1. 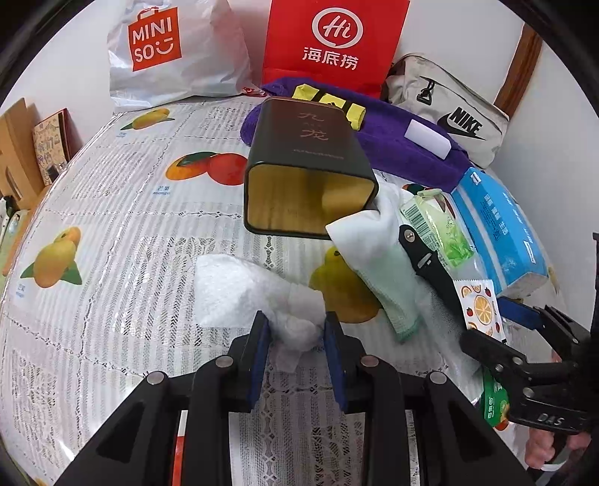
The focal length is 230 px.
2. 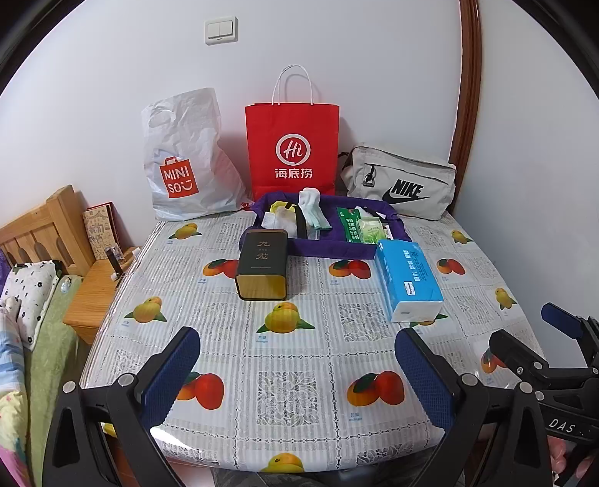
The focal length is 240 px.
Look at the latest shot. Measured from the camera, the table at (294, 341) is 32cm away.
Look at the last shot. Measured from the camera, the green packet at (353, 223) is 53cm away.
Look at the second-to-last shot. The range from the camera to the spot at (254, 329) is 10cm.
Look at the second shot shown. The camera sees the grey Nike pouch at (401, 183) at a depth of 59cm.
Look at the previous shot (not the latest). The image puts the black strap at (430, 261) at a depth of 15cm.
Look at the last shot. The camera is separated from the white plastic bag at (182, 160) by 46cm.
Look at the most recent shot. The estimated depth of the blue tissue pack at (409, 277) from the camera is 35cm.
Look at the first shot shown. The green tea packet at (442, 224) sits 16cm from the camera.
